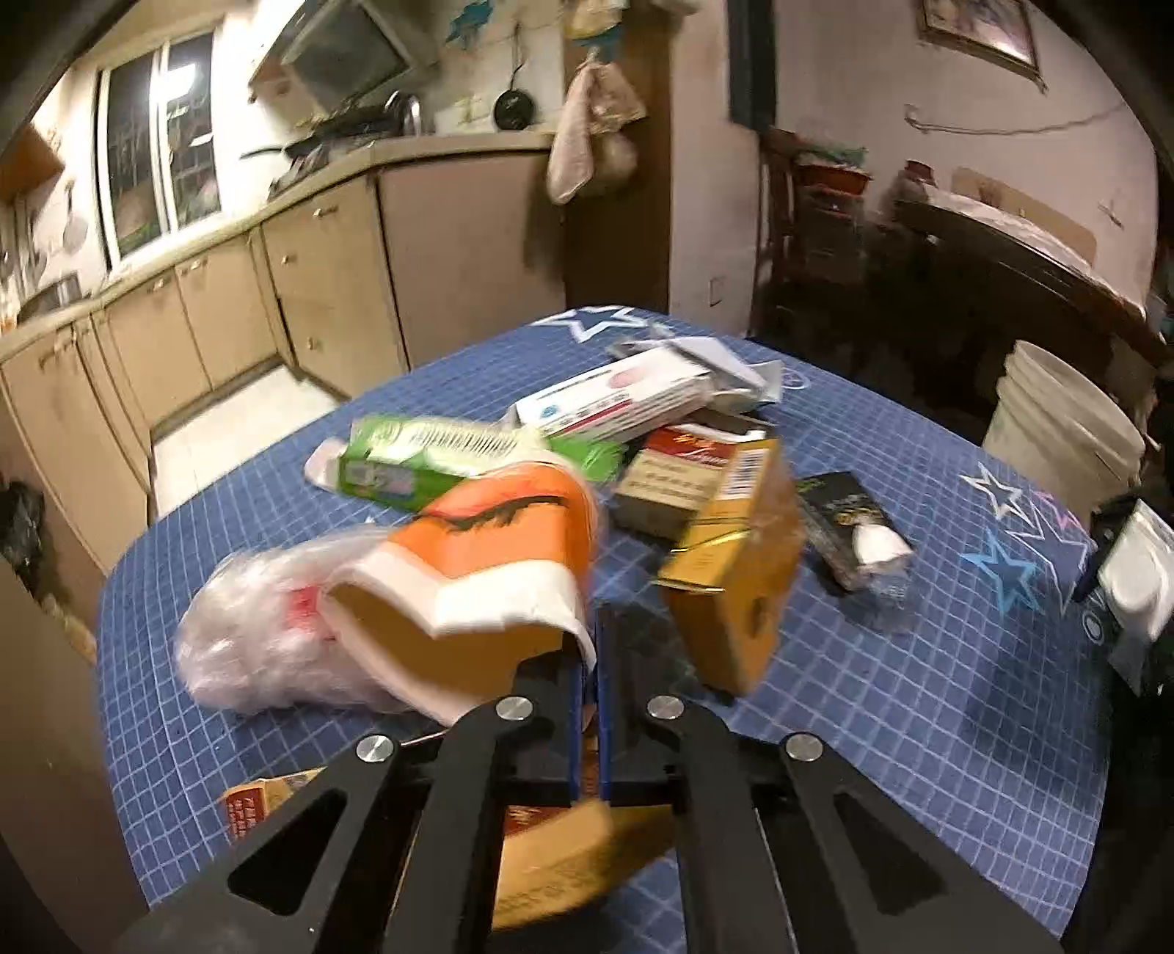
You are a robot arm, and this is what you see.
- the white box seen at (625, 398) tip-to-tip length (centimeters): 10
